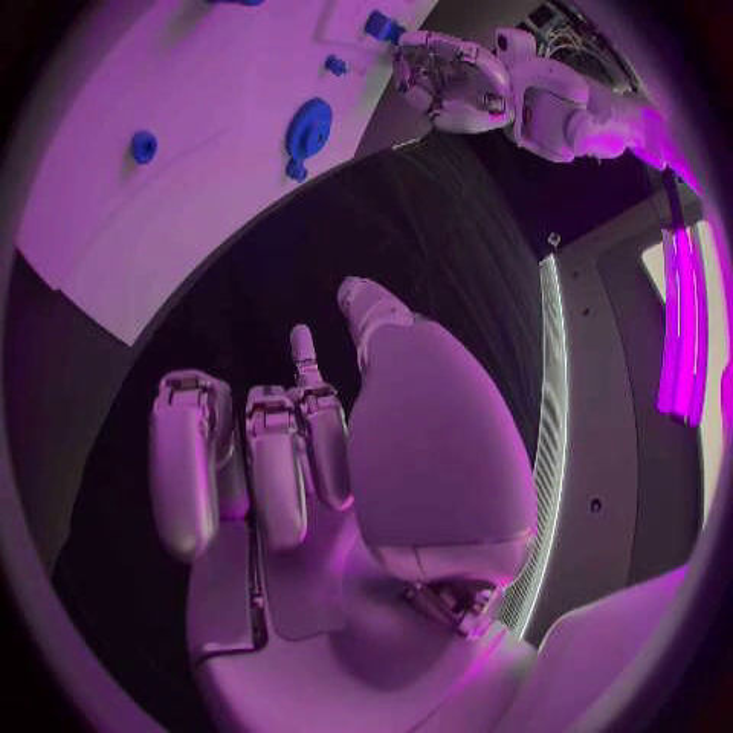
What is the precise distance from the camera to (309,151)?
169 millimetres

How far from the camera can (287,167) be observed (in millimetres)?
184

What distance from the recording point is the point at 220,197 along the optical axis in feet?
0.453

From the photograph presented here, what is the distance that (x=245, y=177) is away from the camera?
0.147 m

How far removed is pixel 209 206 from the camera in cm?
13.4
